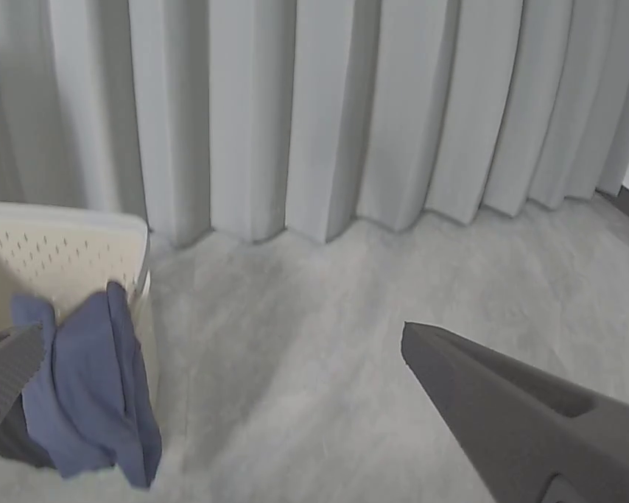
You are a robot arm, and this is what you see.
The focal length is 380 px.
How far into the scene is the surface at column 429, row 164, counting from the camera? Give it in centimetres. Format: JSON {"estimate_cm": 111.3}
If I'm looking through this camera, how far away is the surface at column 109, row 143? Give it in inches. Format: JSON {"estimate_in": 31.7}
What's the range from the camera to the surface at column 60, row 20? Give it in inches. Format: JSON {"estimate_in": 25.5}
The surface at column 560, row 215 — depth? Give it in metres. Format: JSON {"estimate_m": 1.359}
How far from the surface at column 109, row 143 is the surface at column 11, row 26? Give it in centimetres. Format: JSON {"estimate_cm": 37.2}
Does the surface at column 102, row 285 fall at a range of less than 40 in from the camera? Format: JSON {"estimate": true}
